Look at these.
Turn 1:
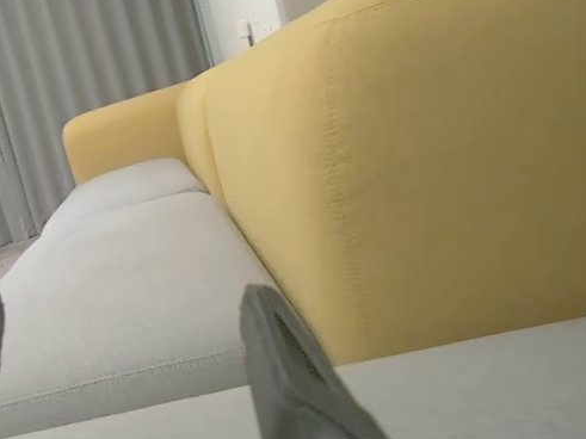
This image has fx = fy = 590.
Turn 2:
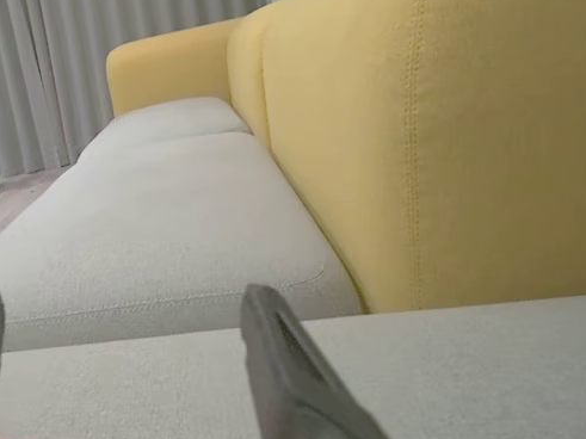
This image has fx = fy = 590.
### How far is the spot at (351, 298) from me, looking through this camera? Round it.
72 cm

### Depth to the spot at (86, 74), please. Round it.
357 cm

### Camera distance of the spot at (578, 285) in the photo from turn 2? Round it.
64 cm

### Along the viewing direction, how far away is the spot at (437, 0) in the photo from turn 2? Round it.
57 cm

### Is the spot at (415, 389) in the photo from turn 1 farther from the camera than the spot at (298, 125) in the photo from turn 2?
No

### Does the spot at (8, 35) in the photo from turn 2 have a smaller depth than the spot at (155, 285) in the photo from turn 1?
No

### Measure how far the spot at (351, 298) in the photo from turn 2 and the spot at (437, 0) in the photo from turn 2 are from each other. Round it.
32 cm

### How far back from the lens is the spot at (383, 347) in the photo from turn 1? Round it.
65 cm

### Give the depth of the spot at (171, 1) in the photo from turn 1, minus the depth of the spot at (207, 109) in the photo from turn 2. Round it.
129 cm

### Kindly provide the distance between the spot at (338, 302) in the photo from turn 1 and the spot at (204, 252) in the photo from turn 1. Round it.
38 cm

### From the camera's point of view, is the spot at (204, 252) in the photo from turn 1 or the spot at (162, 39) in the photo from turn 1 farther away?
The spot at (162, 39) in the photo from turn 1

